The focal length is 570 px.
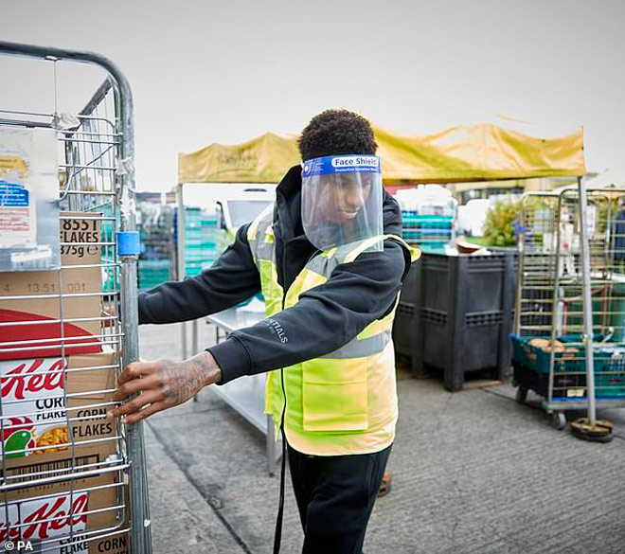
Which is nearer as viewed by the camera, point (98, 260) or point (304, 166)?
point (98, 260)

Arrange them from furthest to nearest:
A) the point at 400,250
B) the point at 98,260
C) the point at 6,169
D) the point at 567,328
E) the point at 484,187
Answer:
the point at 484,187 → the point at 567,328 → the point at 400,250 → the point at 98,260 → the point at 6,169

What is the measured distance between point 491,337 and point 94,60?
5020 mm

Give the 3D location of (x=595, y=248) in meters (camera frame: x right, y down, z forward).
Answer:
(3.08, -0.31, 6.26)

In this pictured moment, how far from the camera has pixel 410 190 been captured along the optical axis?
22.5ft

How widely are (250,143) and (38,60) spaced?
3157 mm

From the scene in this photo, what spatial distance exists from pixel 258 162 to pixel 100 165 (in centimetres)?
283

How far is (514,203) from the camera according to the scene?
681 centimetres

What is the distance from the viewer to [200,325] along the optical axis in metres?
9.05

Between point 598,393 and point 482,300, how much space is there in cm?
133

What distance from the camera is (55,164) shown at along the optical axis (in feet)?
3.77

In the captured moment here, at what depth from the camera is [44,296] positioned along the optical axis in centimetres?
121

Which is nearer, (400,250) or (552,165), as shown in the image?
(400,250)

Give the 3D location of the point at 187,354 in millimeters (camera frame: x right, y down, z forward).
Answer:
(-1244, 770, 5695)

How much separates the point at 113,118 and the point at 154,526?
8.33 feet

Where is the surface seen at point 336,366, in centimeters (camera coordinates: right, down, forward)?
(8, 29, 183)

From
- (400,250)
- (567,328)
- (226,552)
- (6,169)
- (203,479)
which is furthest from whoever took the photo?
(567,328)

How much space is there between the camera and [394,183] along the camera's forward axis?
4.70 m

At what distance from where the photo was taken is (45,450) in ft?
4.38

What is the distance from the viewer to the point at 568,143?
13.2ft

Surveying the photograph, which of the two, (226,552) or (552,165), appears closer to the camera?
(226,552)

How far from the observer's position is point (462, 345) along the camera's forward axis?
212 inches

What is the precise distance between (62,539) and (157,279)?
9498 mm
